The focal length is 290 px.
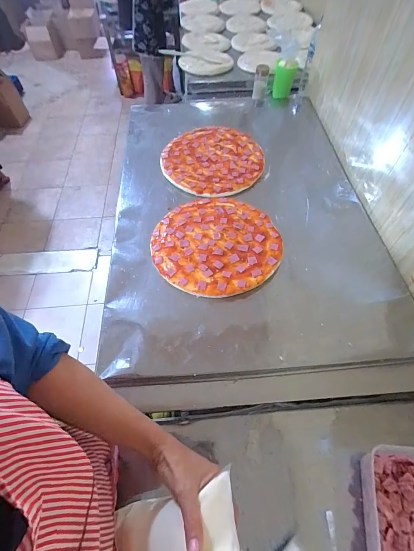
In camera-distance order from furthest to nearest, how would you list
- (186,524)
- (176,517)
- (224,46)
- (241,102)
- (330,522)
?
1. (224,46)
2. (241,102)
3. (330,522)
4. (176,517)
5. (186,524)

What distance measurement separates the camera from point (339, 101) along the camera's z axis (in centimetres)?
80.0

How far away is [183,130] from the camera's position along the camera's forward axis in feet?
3.117

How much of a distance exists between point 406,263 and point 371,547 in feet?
1.563

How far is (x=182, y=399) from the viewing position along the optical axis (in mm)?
498

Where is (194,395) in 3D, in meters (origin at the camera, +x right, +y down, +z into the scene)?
(-0.021, 0.207, 0.498)

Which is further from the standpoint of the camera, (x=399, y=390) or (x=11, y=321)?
(x=399, y=390)

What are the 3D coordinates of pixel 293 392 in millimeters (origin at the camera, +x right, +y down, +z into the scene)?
(149, 201, 494)

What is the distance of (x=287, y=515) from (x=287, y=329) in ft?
0.929

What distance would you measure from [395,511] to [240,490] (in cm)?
22.6

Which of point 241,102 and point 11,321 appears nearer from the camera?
point 11,321

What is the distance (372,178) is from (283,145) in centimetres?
45.4

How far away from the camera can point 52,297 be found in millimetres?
1518

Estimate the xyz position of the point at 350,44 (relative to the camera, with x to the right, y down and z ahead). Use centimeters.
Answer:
(35.4, -56.9, 71.1)

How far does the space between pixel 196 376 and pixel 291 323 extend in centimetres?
19.9

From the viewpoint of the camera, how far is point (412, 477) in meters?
0.434

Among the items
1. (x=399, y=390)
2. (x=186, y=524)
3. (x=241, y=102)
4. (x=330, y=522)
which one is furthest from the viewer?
(x=241, y=102)

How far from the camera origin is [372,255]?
640 mm

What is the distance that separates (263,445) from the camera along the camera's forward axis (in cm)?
49.1

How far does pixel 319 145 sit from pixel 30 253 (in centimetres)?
155.1

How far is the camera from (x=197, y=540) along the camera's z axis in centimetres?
28.7

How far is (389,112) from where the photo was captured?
0.600 meters

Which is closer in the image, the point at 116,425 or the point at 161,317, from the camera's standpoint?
the point at 116,425
